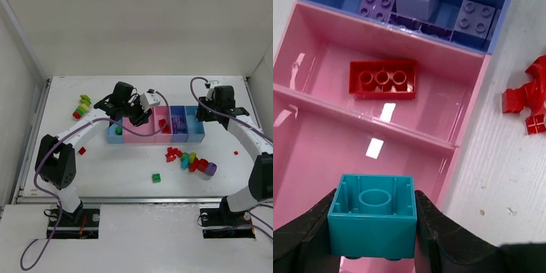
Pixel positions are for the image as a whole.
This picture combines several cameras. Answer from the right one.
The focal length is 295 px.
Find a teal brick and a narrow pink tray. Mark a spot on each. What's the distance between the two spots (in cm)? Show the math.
Teal brick: at (373, 213), depth ≈ 11.4 cm
Narrow pink tray: at (446, 114), depth ≈ 29.3 cm
Difference across the image ≈ 9.3 cm
Depth difference = 29.3 − 11.4 = 17.9 cm
Straight-line distance = √(difference across the image² + depth difference²) = √(9.3² + 17.9²) = 20.2 cm
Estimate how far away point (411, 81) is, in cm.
28.1
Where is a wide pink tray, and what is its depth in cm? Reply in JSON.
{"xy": [306, 167], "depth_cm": 30.6}
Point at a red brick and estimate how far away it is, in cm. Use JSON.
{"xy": [382, 80], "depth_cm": 28.7}
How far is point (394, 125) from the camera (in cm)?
23.0
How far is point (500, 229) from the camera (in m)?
0.285
